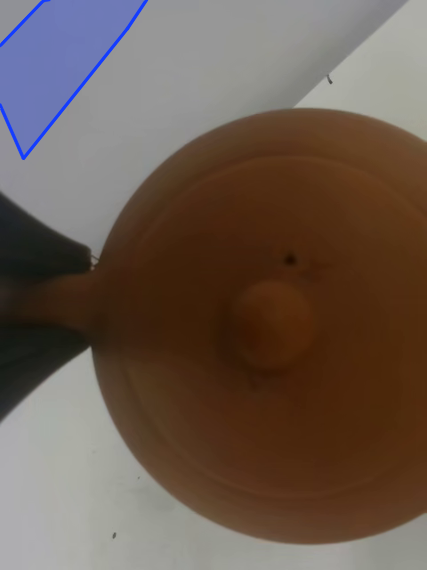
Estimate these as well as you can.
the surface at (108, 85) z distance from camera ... 15.1 inches
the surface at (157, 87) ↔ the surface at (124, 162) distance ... 2.6 inches
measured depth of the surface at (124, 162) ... 16.3 inches
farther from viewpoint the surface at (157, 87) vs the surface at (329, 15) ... the surface at (157, 87)
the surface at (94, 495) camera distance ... 12.2 inches
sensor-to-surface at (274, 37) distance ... 13.1 inches
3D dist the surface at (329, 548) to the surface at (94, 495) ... 6.7 inches
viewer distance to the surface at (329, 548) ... 7.2 inches
